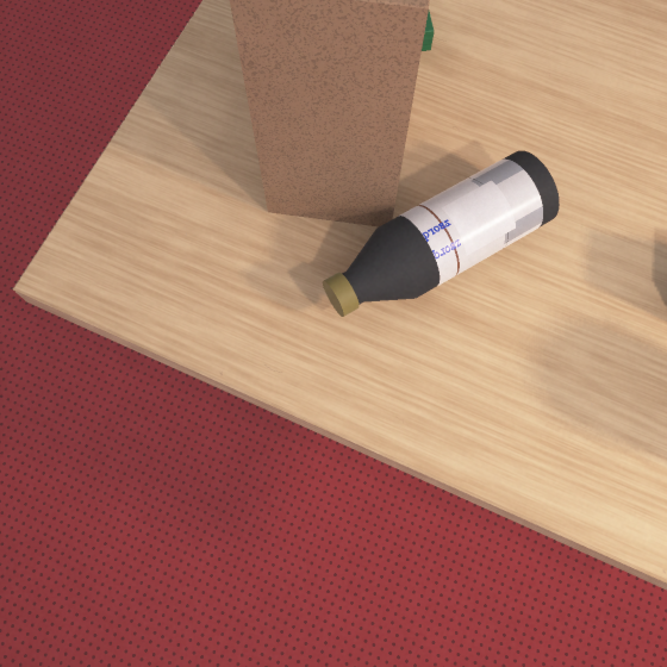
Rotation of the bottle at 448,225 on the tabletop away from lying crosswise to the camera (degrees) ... 31°
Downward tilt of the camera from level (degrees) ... 71°
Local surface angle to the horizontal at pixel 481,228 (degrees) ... 35°
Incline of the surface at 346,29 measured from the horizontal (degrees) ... 90°
